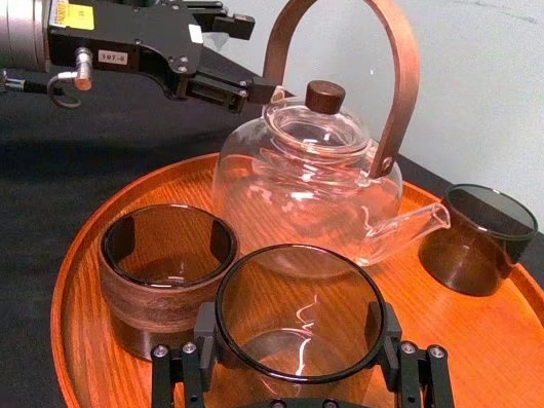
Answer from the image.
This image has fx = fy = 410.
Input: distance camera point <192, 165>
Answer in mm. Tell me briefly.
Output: The depth is 376 mm.
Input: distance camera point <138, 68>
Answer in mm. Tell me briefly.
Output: The depth is 284 mm.
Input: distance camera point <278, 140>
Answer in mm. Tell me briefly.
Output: The depth is 271 mm.
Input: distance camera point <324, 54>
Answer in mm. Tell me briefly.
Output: The depth is 577 mm.
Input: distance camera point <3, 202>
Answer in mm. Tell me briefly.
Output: The depth is 319 mm.
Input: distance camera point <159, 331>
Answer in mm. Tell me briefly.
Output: The depth is 200 mm.
